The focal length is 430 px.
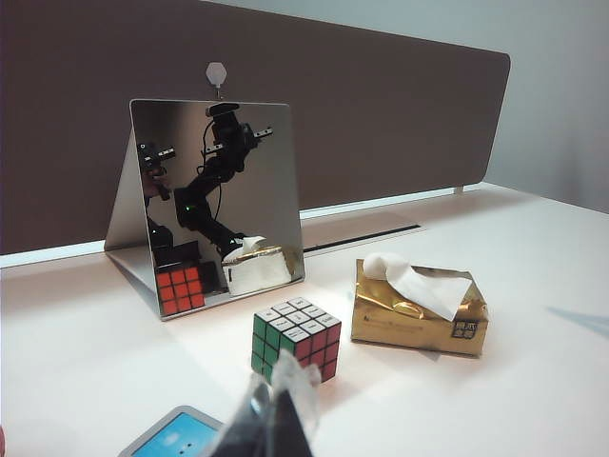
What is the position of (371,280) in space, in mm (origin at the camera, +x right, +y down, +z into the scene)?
(64, 55, 470)

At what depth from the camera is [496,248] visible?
2.491 feet

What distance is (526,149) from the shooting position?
3.983 ft

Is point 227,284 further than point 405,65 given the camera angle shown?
No

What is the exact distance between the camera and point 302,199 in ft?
2.654

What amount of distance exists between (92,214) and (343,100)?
45.6cm

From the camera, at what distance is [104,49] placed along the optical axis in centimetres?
52.8

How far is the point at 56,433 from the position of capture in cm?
31.7

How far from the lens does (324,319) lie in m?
0.385

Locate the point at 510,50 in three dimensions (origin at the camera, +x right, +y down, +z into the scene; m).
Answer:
(0.539, -0.487, 1.183)

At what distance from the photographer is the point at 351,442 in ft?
1.089

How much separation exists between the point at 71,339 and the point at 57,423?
0.373 feet

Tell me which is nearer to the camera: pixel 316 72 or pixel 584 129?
pixel 316 72

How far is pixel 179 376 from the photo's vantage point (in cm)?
38.6

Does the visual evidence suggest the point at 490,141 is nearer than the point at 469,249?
No

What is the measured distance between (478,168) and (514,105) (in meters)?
0.230

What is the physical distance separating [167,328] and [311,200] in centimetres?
43.1
